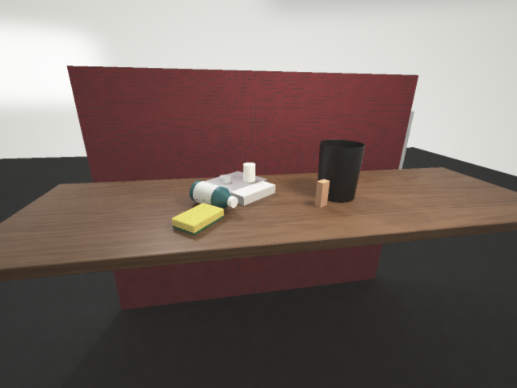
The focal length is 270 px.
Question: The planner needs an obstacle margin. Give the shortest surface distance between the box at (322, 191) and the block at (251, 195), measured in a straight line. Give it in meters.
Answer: 0.154

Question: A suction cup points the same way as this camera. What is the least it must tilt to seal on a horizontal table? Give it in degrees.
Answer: 68

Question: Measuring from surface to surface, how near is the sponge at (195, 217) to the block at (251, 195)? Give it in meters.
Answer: 0.093

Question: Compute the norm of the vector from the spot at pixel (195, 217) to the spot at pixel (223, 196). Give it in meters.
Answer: 0.108

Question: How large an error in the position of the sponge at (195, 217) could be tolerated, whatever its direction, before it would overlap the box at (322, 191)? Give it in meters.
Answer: 0.276

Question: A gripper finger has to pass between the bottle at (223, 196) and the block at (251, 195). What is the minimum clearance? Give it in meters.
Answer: 0.028

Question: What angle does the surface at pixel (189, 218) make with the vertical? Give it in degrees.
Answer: 90

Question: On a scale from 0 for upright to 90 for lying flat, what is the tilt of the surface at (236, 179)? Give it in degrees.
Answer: 90

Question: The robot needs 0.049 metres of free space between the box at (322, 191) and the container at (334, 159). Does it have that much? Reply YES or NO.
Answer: NO

